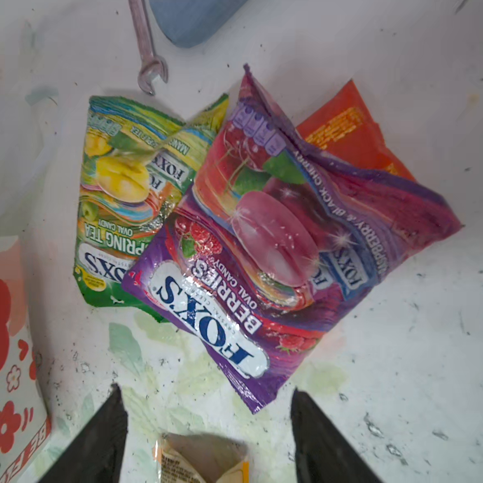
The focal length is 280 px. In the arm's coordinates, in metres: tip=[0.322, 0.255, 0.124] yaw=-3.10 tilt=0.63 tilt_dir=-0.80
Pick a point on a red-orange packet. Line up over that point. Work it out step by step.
Red-orange packet: at (350, 134)
Spot straight below the gripper: (262, 340)
Gap right in the picture ≈ 0.047 m
Gap up in the picture ≈ 0.113 m
Picture right, in the arm's axes = (cos(yaw), sin(yaw)) = (cos(-3.10), sin(-3.10)) = (-0.999, -0.042)
Picture up, in the arm's axes = (-sin(yaw), cos(yaw)) = (0.042, -0.999)
Move = gap right * picture right + gap up * picture up = 0.047 * (-0.999, -0.042) + 0.113 * (0.042, -0.999) = (-0.042, -0.115) m
New position = tip + move = (0.322, 0.255) + (-0.042, -0.115) = (0.280, 0.140) m
Length of the move = sqrt((-0.042)^2 + (-0.115)^2) = 0.122 m
Lined up to begin with (within 0.02 m)? 0.122 >= 0.02, so no
